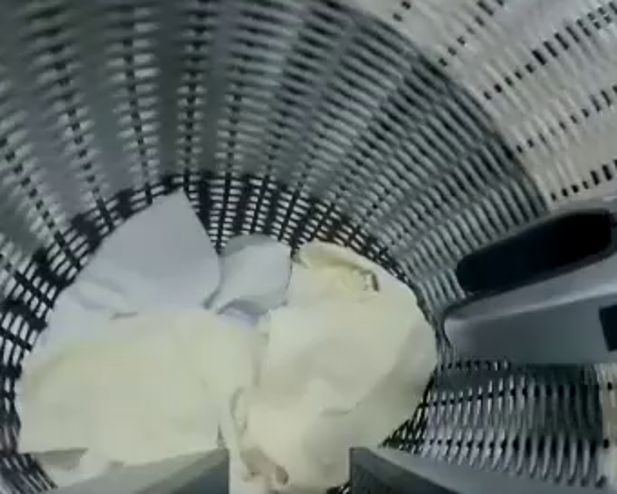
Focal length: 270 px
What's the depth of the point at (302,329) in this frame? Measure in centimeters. I'd estimate 17.3 centimeters.
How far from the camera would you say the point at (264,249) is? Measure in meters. Its depth is about 0.235 meters.
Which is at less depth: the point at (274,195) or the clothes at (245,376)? It looks like the clothes at (245,376) is nearer.
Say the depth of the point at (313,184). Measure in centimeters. Estimated at 25.1 centimeters.
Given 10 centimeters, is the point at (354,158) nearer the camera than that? no
